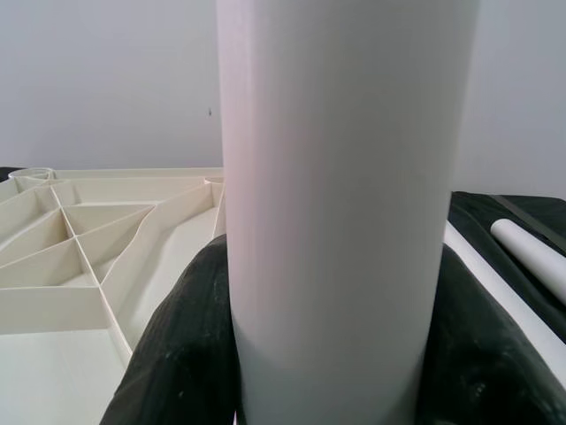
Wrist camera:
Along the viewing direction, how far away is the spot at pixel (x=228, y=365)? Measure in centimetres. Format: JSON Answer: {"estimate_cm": 5.8}
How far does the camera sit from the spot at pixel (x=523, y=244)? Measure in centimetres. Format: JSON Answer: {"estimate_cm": 33.6}
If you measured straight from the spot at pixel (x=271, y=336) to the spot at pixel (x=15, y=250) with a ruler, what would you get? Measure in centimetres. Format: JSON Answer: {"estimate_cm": 37.7}
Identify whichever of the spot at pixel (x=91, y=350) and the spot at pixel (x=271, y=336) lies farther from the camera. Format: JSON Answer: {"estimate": "spot at pixel (x=91, y=350)"}
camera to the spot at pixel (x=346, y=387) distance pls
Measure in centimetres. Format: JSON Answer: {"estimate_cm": 5.7}
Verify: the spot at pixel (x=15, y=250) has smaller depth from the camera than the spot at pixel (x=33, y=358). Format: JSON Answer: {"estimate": false}
